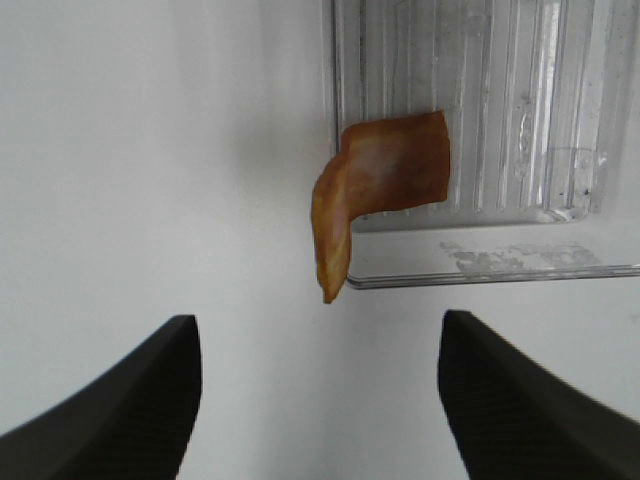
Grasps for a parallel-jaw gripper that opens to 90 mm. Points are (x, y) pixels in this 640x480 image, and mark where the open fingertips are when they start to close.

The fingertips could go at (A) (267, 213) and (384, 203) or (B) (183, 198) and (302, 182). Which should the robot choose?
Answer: A

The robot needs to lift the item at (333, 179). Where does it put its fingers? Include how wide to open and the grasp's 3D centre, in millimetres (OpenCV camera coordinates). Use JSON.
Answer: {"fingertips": [[279, 214], [371, 213]], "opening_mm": 34, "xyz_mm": [3, -1, 181]}

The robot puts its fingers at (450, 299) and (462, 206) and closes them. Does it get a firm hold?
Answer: Yes

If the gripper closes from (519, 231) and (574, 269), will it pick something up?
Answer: No

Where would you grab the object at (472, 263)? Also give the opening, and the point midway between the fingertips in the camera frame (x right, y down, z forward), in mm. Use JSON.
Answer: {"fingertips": [[455, 286], [458, 220]], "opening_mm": 32, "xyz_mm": [63, 17, 226]}

